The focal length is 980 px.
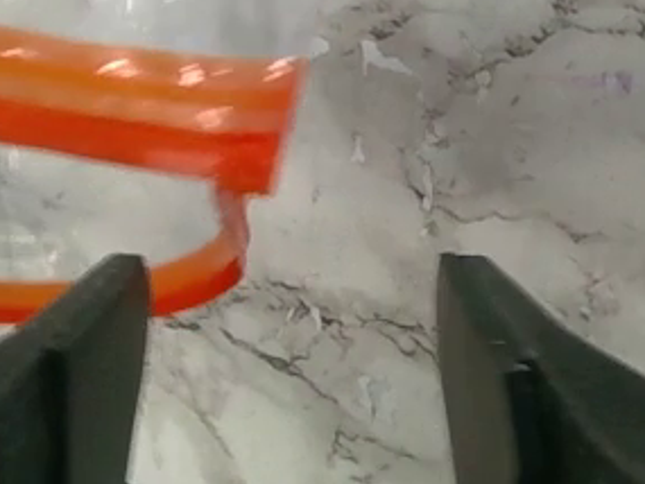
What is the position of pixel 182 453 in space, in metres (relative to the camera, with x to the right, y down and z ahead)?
(-0.046, 0.069, 0.330)

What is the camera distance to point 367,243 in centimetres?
26.9

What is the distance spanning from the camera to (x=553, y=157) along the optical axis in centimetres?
23.0

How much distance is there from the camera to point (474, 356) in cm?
11.2

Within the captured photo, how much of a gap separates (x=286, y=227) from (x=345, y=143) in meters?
0.033

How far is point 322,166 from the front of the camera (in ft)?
0.905

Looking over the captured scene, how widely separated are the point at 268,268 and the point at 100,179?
0.081 metres

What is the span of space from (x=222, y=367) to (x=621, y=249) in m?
0.138

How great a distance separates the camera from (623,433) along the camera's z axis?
81mm

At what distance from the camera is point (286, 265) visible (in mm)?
289

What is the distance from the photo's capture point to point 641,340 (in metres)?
0.223

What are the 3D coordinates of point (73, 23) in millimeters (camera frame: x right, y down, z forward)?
(-87, -76, 338)

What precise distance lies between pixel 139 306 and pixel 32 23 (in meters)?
0.248

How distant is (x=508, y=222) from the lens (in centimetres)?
24.0

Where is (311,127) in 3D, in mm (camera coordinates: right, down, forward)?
(-3, -33, 276)

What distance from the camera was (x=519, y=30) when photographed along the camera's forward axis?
0.230m
